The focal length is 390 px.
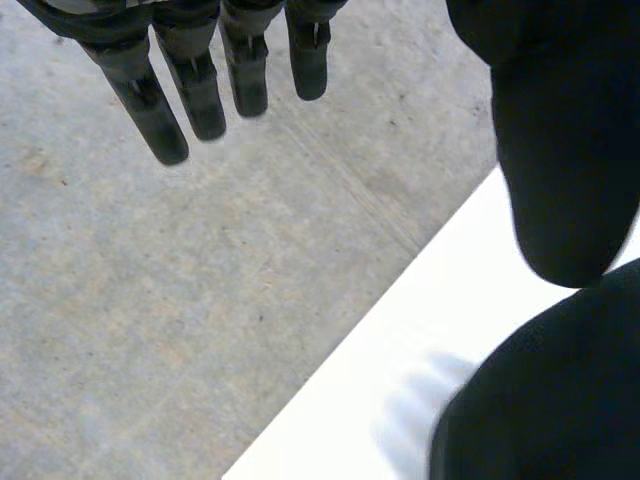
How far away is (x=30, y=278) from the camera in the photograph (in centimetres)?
43.5

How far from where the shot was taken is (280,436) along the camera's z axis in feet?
1.478

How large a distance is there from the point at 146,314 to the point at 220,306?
86mm

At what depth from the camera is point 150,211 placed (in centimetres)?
46.2

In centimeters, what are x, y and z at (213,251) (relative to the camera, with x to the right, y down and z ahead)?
(-13.1, 1.0, 48.0)

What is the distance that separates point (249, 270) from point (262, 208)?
0.079 m

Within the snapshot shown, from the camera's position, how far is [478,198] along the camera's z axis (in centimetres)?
52.7

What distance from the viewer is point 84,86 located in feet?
1.457

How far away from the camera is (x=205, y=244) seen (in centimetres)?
47.8

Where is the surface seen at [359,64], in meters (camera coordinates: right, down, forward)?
(0.051, -0.238, 0.520)

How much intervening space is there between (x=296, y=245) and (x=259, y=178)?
9.6 centimetres

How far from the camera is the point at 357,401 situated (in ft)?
1.274

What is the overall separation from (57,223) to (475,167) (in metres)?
0.541

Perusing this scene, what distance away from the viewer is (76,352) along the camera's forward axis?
44.6 centimetres

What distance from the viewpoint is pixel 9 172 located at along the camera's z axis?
0.428 m

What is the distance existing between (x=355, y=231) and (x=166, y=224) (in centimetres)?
23.6

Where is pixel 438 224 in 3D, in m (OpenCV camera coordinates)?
(0.164, -0.026, 0.549)

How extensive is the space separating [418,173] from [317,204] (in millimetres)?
150
